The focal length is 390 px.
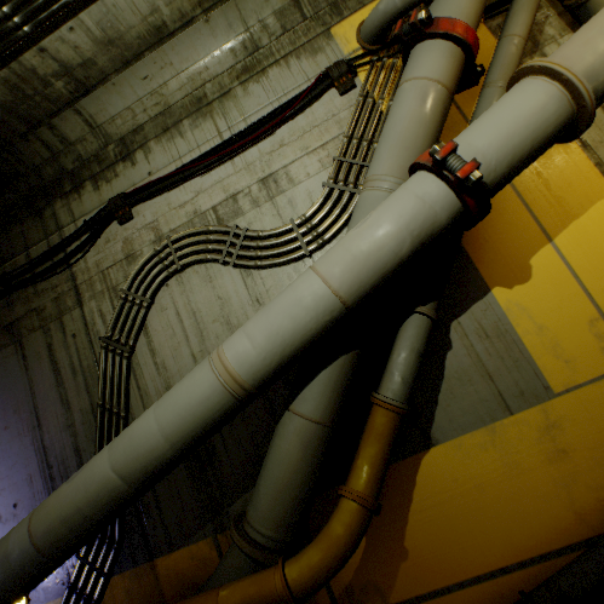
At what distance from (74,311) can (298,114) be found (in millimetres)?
3565

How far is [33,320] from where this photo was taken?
4.74 meters

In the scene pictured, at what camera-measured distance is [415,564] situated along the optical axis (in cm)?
341

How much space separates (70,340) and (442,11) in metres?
5.16

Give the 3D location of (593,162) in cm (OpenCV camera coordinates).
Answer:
(262, -126, 364)

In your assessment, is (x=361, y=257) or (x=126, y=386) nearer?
(x=361, y=257)

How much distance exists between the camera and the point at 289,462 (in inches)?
120

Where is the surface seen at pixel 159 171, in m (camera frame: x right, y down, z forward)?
(-1.78, -1.62, 4.69)

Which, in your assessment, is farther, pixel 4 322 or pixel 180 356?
pixel 4 322

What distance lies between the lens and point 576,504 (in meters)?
3.25

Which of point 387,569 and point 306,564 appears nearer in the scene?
point 306,564

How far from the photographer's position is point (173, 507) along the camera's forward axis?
3.95 meters

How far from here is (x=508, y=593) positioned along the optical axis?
3.24 meters

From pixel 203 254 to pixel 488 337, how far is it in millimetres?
2975

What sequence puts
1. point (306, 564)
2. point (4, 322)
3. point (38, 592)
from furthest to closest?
point (4, 322) → point (38, 592) → point (306, 564)

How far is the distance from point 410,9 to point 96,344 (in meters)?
4.80

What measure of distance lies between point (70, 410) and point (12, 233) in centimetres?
263

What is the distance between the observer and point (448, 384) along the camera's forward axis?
3.59m

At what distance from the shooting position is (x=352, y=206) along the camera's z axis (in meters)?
3.98

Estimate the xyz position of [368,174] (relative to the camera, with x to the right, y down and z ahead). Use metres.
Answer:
(0.57, -1.12, 3.43)

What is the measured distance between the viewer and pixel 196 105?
4.73m

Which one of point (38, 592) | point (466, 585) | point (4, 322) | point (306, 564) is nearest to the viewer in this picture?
point (306, 564)

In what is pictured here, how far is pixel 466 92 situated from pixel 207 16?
9.96 feet
